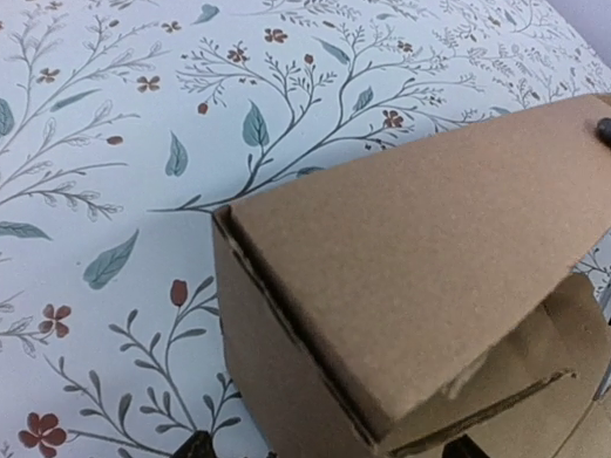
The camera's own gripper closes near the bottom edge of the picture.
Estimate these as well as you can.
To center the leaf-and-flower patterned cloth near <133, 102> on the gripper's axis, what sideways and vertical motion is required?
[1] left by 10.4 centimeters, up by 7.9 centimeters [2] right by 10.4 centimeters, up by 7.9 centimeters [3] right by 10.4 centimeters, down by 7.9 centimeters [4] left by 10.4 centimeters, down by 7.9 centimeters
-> 1
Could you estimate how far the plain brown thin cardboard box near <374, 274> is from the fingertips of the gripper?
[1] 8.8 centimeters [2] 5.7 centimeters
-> 2
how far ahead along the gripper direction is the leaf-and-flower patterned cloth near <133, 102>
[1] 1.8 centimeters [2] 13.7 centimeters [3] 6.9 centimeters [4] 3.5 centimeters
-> 2
